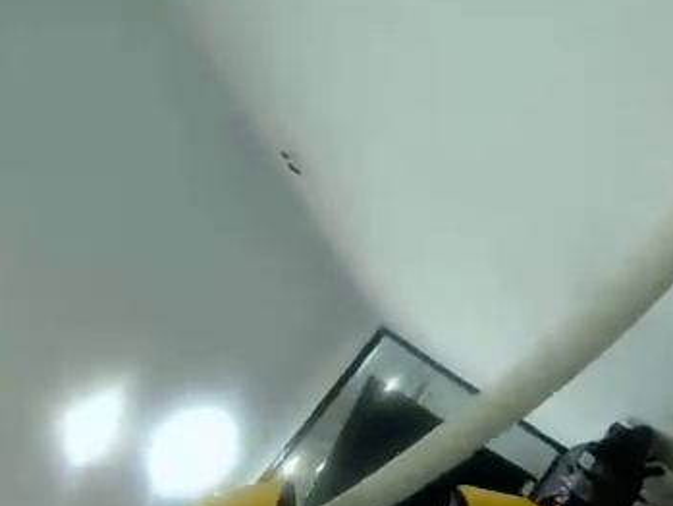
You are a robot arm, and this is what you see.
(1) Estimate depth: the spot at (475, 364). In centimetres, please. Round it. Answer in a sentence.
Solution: The z-distance from the camera to the spot at (475, 364) is 207 cm.
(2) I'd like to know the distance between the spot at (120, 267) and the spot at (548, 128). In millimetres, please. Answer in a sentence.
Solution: The distance from the spot at (120, 267) to the spot at (548, 128) is 1574 mm.
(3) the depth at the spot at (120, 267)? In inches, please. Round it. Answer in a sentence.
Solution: The spot at (120, 267) is at a depth of 60 in.
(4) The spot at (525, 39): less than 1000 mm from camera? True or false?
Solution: True
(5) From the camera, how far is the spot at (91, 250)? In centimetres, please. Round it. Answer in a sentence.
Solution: The depth of the spot at (91, 250) is 141 cm.
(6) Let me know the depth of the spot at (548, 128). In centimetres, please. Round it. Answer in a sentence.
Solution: From the viewpoint of this photo, the spot at (548, 128) is 62 cm away.
